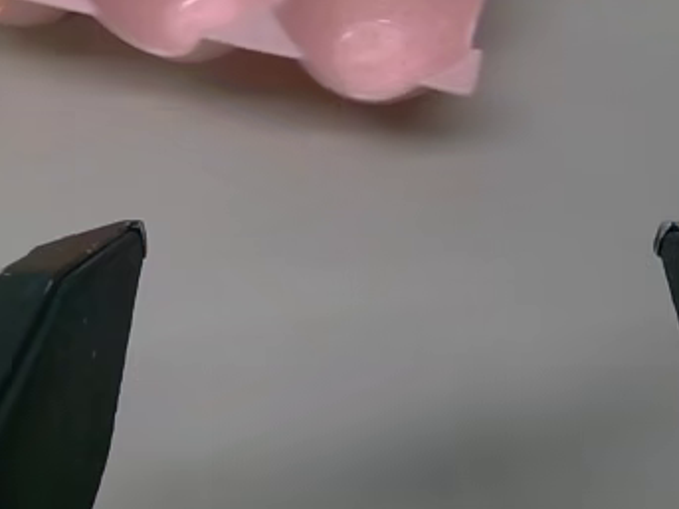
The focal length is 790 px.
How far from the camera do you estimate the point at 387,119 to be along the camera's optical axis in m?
0.18

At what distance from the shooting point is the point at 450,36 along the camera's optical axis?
0.580 feet

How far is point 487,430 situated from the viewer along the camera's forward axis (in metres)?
0.15

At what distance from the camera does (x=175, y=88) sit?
0.18 m

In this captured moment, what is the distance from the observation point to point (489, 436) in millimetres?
148

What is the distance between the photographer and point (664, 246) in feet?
0.34

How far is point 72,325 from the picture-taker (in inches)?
2.92

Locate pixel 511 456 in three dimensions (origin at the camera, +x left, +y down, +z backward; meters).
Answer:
(-0.032, 0.037, -0.147)

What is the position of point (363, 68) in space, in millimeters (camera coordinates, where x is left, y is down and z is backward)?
(-6, -44, -184)

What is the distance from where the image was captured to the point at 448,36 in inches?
6.98

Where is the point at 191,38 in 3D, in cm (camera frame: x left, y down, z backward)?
(3.4, -5.0, -17.7)

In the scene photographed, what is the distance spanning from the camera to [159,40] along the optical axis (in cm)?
17.2
